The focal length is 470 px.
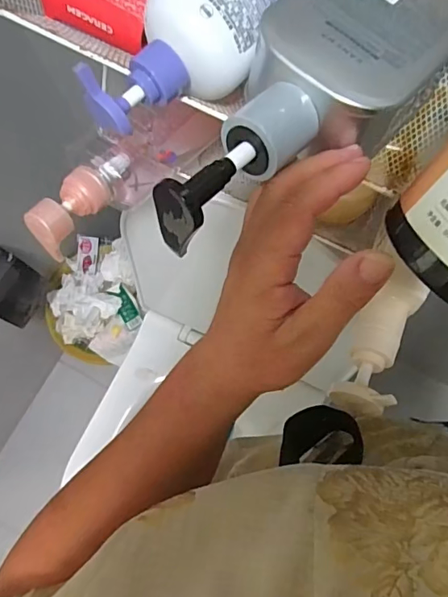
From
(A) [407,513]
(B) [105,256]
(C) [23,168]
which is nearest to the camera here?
(A) [407,513]

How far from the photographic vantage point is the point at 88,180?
393 millimetres

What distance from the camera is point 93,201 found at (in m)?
0.398

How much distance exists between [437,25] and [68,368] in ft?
4.311

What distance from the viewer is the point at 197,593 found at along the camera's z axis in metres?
0.207

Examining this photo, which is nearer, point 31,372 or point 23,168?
point 23,168

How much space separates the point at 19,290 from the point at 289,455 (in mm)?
766

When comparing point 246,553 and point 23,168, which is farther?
point 23,168

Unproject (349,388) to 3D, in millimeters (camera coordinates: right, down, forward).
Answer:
(92, 66, 341)

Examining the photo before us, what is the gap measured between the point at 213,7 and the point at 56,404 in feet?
4.370

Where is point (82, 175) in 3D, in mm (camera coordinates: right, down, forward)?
(-115, -101, 396)

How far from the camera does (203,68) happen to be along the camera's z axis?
0.896ft

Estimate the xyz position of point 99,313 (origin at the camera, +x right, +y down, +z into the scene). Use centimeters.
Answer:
(-27.2, 3.4, 106.4)

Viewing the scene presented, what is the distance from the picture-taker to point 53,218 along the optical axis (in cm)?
37.4

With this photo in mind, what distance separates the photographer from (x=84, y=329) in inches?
41.69

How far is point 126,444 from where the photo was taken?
289 millimetres

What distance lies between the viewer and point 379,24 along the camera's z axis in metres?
0.259

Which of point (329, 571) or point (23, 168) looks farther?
point (23, 168)

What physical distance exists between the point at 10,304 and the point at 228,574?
2.811 feet

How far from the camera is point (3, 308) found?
0.936m

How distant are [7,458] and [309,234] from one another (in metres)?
1.379

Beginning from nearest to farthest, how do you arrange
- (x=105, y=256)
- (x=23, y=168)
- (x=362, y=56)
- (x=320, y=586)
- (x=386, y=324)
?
(x=320, y=586)
(x=362, y=56)
(x=386, y=324)
(x=23, y=168)
(x=105, y=256)

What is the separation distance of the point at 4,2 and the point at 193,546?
34.6cm
